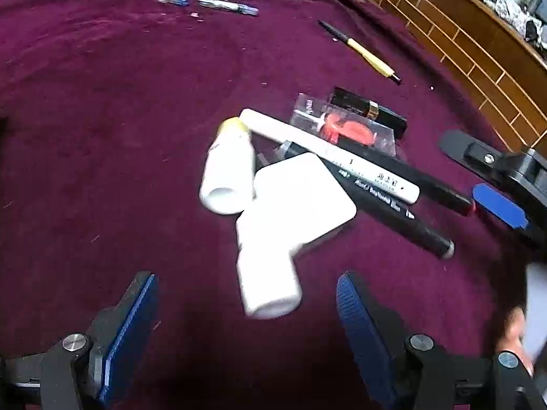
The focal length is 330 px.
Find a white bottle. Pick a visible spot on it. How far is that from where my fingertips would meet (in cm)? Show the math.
Where the fingertips would meet: pixel (244, 280), depth ≈ 13.1 cm
White bottle: pixel (227, 177), depth ≈ 17.5 cm
Ahead = object depth - fingertip depth = 17.5 - 13.1 = 4.4 cm
Right of the fingertips ≈ -0.9 cm
Down from the fingertips ≈ -4.4 cm
Total distance = sqrt(ahead^2 + right^2 + down^2) = sqrt(4.4^2 + (-0.9)^2 + (-4.4)^2) = 6.3 cm
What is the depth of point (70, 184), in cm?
17.6
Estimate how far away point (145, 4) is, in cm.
31.3
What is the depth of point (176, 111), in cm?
22.7
